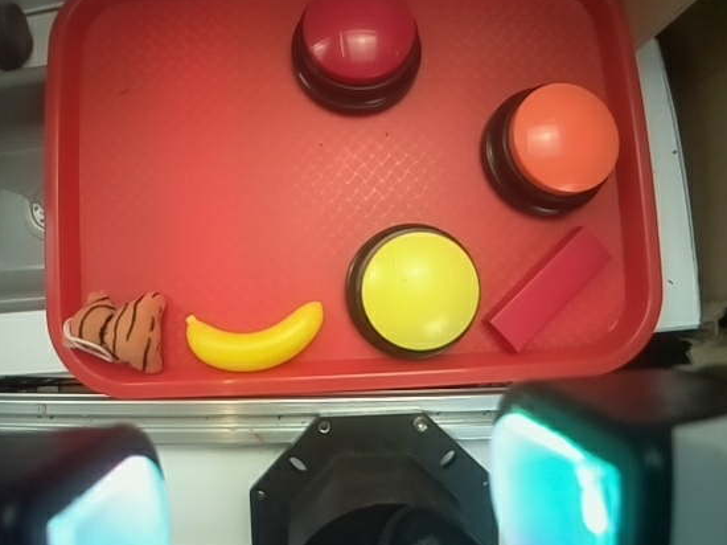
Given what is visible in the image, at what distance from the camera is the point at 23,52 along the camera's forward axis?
28.7 centimetres

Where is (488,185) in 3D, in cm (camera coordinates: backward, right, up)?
(-30.4, 8.5, 5.9)

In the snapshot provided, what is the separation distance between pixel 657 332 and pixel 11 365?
454mm

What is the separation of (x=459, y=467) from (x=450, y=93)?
9.76 inches

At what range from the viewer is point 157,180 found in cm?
28.9

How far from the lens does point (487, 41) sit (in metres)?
0.317

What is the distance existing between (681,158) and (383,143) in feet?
0.720

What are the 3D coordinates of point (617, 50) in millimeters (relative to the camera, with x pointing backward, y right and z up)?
(-315, 184, 160)

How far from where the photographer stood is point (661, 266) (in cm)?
29.6

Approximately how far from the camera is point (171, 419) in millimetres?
267

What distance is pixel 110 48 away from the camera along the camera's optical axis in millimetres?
296

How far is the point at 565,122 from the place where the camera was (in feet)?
0.914

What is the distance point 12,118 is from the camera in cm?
28.8

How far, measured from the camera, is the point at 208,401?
0.888 feet

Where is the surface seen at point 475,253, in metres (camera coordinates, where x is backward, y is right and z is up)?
(-0.299, 0.075, 0.013)

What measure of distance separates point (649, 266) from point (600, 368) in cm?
7.7

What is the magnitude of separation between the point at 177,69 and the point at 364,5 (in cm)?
13.5

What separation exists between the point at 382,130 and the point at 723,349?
11.12 inches
